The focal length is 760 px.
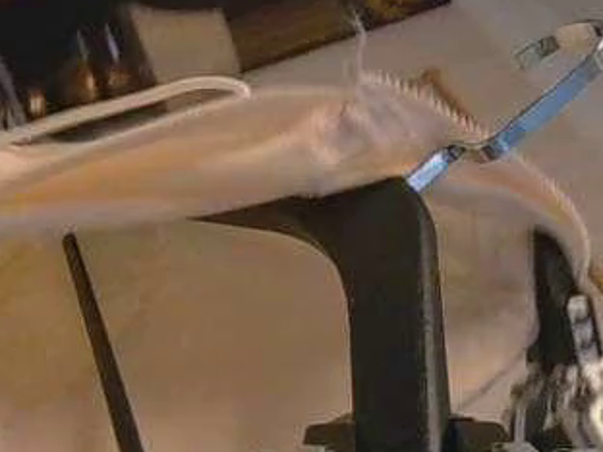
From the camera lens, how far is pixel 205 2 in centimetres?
377.8

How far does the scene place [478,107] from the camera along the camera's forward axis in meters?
2.702

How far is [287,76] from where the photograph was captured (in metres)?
2.964

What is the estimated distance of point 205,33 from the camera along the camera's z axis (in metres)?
2.662

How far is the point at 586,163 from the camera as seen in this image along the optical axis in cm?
246.8
